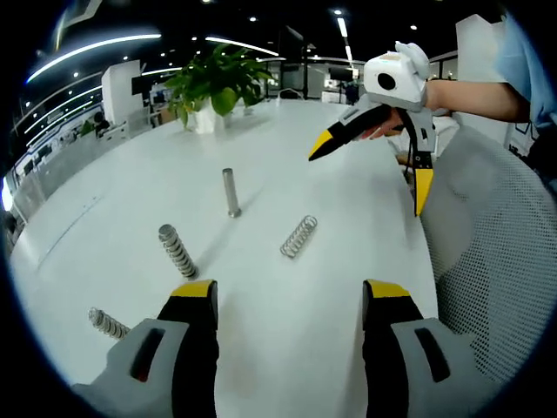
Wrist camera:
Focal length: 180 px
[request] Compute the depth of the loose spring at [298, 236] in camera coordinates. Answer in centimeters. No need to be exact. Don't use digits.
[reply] Eighteen centimetres.
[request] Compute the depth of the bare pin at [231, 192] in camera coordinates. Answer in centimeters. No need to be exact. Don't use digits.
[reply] Twenty centimetres.
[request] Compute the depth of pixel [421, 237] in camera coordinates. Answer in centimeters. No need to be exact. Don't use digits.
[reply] Eighteen centimetres.
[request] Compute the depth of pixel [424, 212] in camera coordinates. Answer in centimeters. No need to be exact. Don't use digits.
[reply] Twenty-two centimetres.
